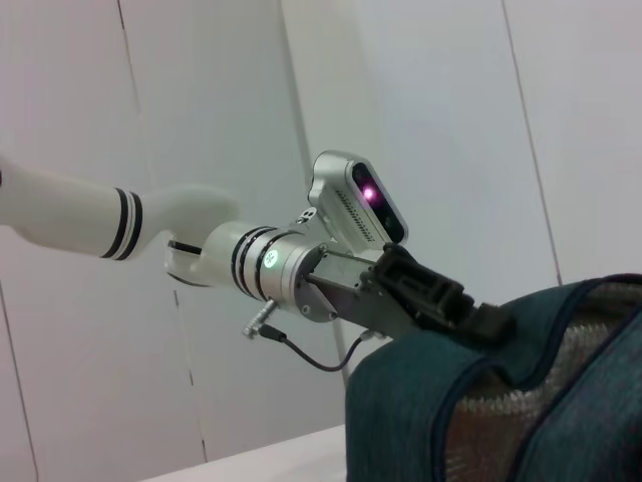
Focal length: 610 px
more distant: point (179, 37) or point (450, 269): Point (179, 37).
distance from camera to point (286, 460): 71.9 centimetres.
depth of point (175, 214): 53.2 centimetres.
point (535, 71) observed depth: 65.7 centimetres.
point (383, 96) compared to point (39, 335), nearer: Point (383, 96).
